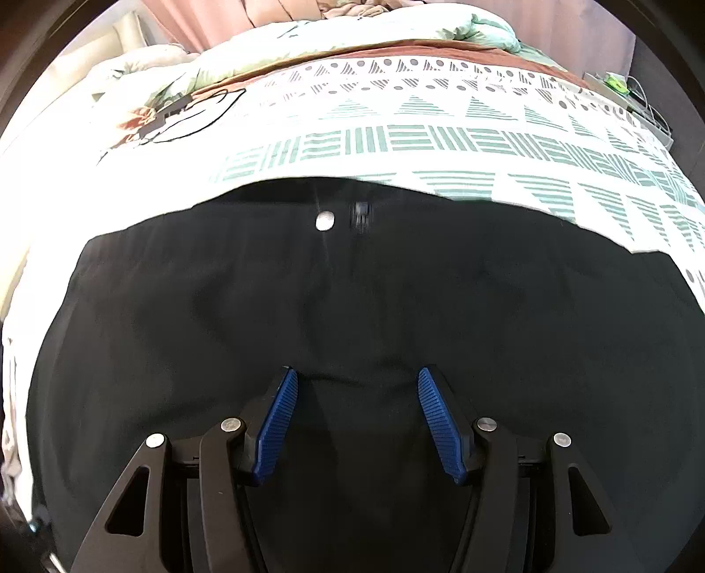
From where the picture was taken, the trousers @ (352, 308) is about 12.3 cm away.
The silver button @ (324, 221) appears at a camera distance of 14.4 cm.
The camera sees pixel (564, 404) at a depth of 9.2 cm.
